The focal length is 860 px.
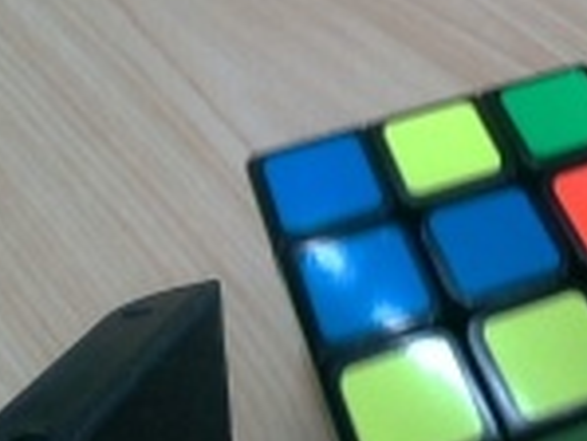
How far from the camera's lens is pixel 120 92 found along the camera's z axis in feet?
0.742

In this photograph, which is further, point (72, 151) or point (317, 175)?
point (72, 151)

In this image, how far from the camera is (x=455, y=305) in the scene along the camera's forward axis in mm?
108

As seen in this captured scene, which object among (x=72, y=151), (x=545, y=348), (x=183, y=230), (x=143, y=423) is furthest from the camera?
(x=72, y=151)

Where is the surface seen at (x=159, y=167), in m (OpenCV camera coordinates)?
(-0.029, -0.012, 0.209)

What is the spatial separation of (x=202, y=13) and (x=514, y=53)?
84 mm

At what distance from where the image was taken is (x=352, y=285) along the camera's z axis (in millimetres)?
112

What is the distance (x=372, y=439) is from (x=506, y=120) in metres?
0.054

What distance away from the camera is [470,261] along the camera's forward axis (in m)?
0.111

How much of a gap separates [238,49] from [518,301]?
14.2cm

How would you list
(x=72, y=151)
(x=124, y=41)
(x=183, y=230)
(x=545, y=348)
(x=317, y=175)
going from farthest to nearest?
1. (x=124, y=41)
2. (x=72, y=151)
3. (x=183, y=230)
4. (x=317, y=175)
5. (x=545, y=348)

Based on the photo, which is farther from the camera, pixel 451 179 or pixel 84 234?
pixel 84 234

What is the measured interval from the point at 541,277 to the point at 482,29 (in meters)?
0.130

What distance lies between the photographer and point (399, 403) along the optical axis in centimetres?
10.1

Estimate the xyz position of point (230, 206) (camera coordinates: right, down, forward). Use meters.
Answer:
(-0.013, -0.003, 0.198)

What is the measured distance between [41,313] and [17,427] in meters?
0.121

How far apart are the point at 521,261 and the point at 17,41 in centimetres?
17.5

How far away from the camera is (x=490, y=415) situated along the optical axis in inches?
3.84

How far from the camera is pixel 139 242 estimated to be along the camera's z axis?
0.196 m

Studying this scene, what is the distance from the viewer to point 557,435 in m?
0.097

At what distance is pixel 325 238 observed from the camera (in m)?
0.118

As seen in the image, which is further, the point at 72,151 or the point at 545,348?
the point at 72,151

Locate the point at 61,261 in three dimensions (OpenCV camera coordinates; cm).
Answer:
(-4.8, 0.9, 19.6)
